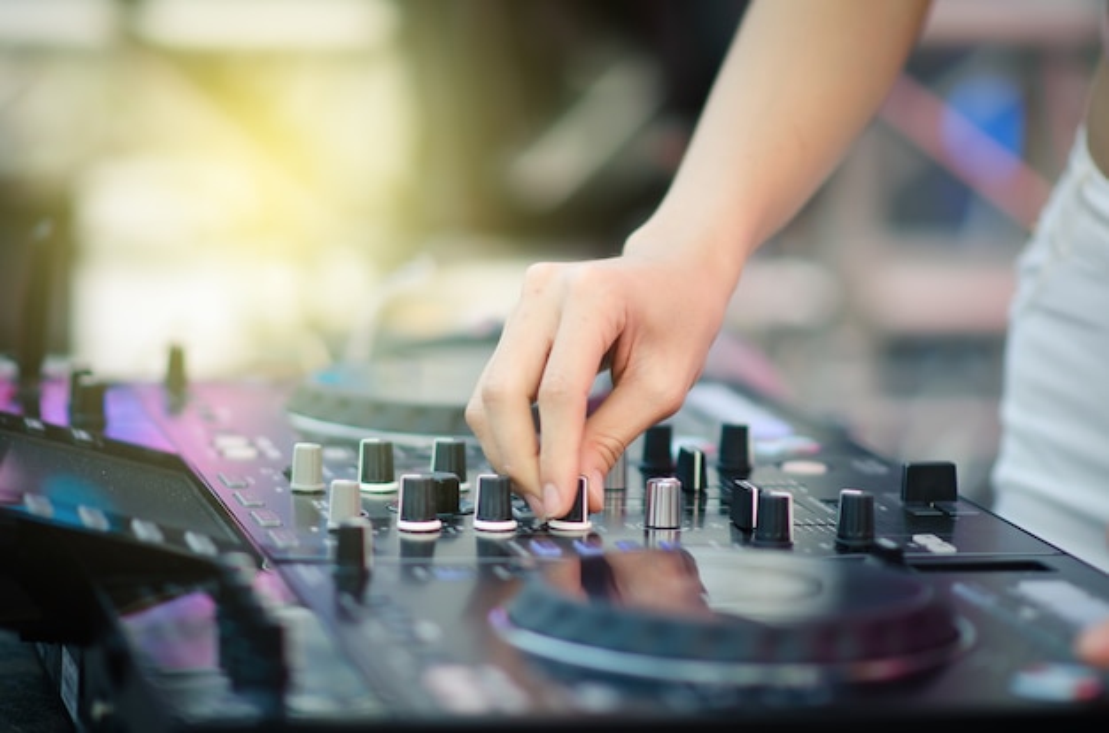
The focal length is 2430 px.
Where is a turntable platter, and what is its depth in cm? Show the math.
Position in the image: (732, 617)
Opposite edges: (495, 609), (969, 627)
Size in the image = sqrt((969 - 495)^2 + (627 - 609)^2) = 474 px
True size ≈ 16.5 cm
Distance from the camera = focal length * true size / size in the image = 2430 * 16.5 / 474 = 84.6 cm
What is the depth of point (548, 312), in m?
1.11
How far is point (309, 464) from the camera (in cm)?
109.3
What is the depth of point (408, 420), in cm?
129.2
